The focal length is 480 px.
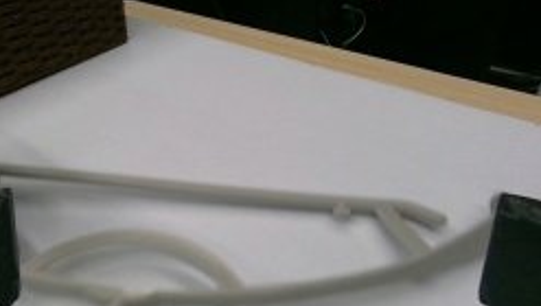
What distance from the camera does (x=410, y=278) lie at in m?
0.270

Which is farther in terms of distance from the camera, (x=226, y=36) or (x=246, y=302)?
(x=226, y=36)

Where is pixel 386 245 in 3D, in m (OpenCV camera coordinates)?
(0.067, 0.055, 0.291)

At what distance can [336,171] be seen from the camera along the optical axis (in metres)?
0.348

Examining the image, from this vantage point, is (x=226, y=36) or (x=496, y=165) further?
(x=226, y=36)

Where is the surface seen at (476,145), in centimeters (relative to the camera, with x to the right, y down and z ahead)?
(15.1, -0.5, 37.9)

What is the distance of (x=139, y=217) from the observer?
0.990 ft

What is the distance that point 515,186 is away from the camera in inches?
13.37

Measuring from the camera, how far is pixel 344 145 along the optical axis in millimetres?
376

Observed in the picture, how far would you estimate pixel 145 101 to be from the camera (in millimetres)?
427

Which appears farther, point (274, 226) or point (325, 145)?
point (325, 145)

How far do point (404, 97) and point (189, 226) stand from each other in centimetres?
23.9

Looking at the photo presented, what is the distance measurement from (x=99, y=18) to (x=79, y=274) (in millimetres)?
329

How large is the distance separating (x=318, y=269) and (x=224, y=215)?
0.232ft

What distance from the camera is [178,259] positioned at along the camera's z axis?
274mm

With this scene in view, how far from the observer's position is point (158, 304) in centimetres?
24.5

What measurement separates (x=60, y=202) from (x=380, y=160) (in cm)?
23.0
